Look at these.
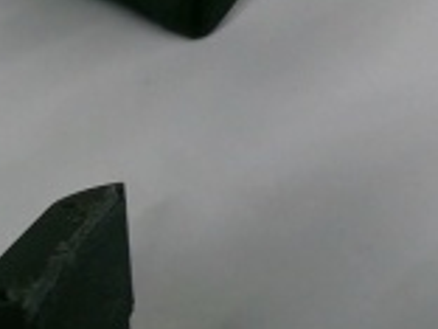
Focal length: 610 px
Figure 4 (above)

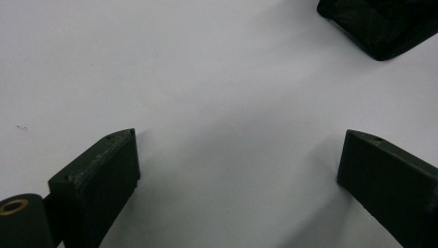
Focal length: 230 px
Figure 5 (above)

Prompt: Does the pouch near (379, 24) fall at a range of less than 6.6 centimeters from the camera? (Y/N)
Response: N

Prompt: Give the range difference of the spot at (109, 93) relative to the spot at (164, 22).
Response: -2.5 centimeters

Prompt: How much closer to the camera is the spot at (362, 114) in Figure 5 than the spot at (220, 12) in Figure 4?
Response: 4.9 centimeters

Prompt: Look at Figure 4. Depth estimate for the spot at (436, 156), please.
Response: 14.3 centimeters

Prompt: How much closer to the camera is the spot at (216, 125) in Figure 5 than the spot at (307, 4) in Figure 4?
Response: 5.7 centimeters

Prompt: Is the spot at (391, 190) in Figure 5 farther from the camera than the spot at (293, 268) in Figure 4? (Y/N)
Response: N

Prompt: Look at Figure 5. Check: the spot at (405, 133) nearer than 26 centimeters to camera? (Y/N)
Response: Y

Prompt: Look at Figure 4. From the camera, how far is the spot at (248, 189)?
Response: 14.3 centimeters

